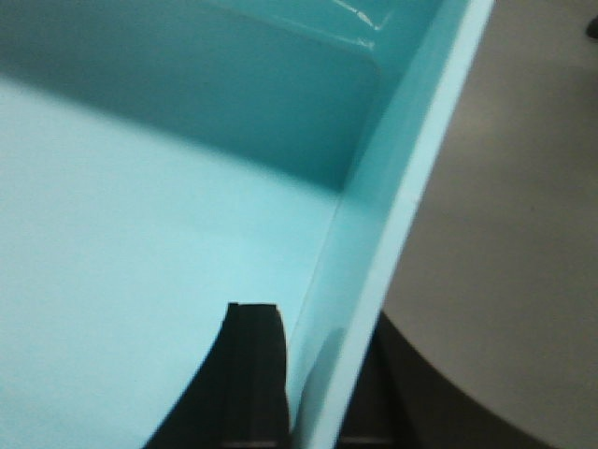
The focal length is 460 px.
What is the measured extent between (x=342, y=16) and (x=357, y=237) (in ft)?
0.316

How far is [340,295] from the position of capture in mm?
112

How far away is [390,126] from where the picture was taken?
0.482 feet

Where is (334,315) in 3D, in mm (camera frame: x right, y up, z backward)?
(8, -25, -109)

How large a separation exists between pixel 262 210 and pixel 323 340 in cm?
8.6

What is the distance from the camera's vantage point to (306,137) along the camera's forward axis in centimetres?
18.8

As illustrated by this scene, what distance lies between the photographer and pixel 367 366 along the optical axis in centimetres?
8.6

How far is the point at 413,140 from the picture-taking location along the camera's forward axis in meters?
0.098

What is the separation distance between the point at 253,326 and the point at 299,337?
0.206 feet

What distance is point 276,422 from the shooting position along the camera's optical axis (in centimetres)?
7.3

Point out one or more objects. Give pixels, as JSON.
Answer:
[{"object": "bin", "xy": [139, 188]}]

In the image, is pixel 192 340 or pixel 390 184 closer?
pixel 390 184

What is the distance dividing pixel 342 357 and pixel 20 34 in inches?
7.78

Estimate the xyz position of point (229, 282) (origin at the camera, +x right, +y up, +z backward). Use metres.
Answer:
(-0.028, -0.029, -0.185)

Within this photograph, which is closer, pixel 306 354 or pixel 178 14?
pixel 306 354

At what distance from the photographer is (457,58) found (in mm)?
94

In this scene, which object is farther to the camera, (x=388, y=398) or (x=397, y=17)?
(x=397, y=17)

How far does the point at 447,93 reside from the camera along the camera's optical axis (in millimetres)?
94
